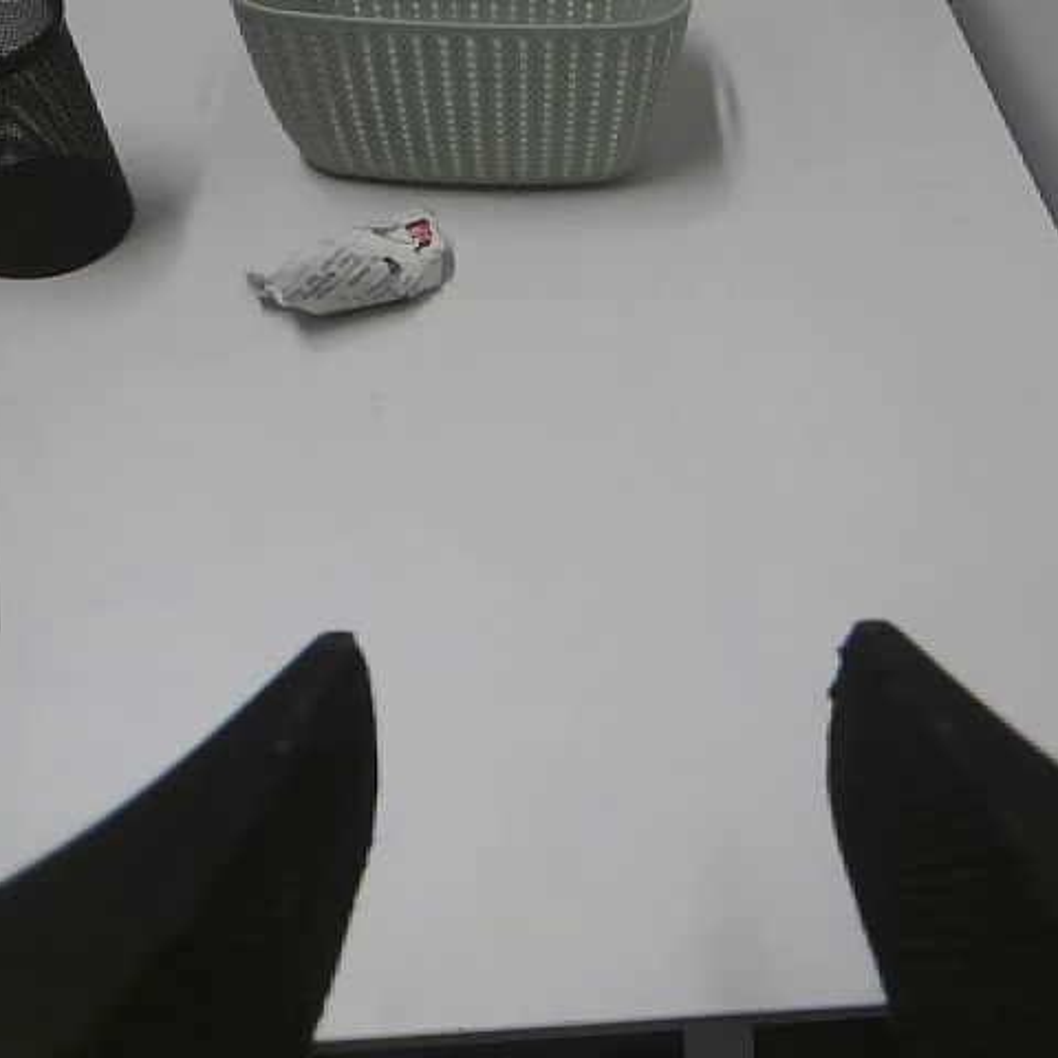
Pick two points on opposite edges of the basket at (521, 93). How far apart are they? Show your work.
Real span ≈ 17.3 cm
Opposite edges: (267, 92), (662, 92)
Span in the image = 662 − 267 = 395 px
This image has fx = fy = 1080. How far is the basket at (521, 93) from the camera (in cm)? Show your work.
Distance from the camera = focal length × real span / span in the image = 1080 × 17.3 / 395 = 47.3 cm
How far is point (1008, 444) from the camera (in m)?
0.43
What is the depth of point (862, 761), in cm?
11.0
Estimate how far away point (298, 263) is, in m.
0.44
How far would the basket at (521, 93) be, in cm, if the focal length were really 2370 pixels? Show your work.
Distance from the camera = focal length × real span / span in the image = 2370 × 17.3 / 395 = 103.8 cm
